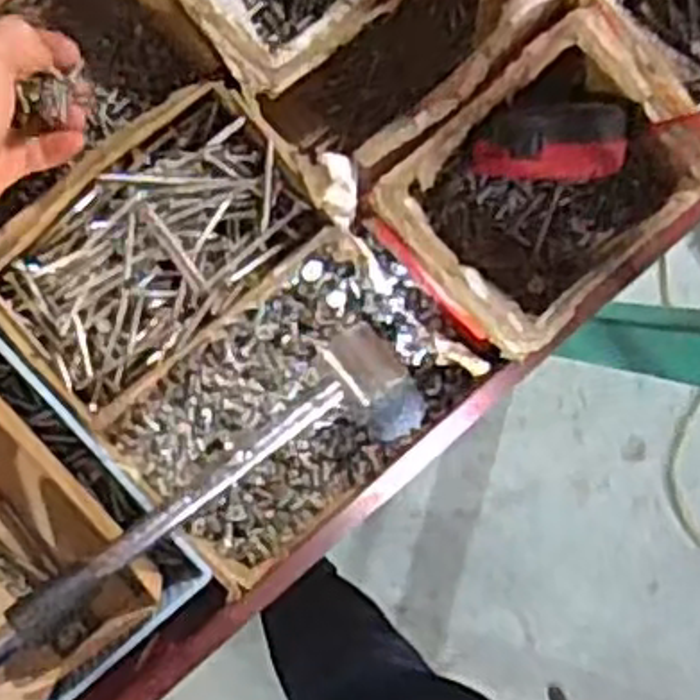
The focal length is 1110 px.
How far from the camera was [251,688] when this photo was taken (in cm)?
126.9

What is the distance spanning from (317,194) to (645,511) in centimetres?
93.7

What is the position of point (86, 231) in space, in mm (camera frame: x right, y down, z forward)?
(-140, -63, 582)

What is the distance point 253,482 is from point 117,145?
0.665 feet

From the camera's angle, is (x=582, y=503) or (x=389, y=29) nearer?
(x=389, y=29)

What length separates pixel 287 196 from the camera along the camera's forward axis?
606 millimetres

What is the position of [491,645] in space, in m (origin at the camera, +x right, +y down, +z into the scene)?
(0.167, 0.358, 1.363)

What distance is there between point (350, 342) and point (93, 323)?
0.463ft

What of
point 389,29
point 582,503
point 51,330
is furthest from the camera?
point 582,503

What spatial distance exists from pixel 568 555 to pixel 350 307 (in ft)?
2.761

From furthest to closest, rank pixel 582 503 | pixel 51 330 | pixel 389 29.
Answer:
1. pixel 582 503
2. pixel 389 29
3. pixel 51 330

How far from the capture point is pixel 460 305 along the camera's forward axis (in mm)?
614

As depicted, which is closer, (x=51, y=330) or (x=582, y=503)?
(x=51, y=330)

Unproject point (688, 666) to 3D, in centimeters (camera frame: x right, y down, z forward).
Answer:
(41.2, 39.4, 143.0)

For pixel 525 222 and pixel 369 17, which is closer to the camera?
pixel 369 17

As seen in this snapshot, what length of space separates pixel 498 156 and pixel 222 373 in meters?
0.190

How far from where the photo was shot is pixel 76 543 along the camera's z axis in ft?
1.975

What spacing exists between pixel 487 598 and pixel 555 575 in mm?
90

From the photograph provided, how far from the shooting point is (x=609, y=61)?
0.619 meters

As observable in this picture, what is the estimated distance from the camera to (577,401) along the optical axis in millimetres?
1367

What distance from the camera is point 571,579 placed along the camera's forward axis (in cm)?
139.4

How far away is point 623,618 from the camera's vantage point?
141.3 cm

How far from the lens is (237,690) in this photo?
1268 mm
